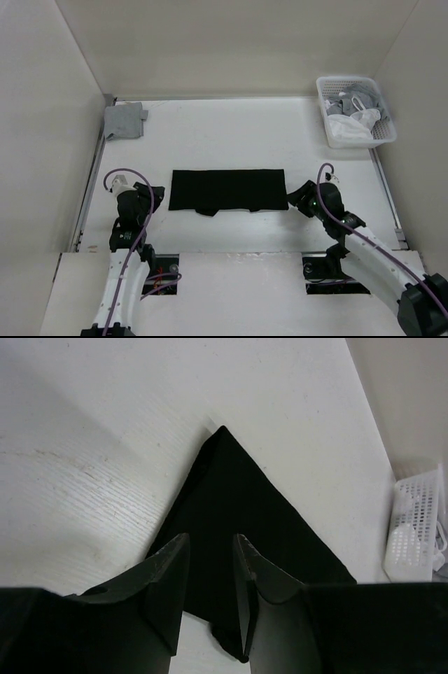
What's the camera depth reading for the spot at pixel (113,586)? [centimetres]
7.8 cm.
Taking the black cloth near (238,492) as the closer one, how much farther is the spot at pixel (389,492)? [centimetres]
45.4 cm.
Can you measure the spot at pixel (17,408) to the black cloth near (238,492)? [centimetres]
19.2 cm.
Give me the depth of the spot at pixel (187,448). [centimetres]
24.1 cm.
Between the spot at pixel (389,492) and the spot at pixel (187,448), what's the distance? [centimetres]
70.1 cm.
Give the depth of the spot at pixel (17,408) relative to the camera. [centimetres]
15.3 cm.
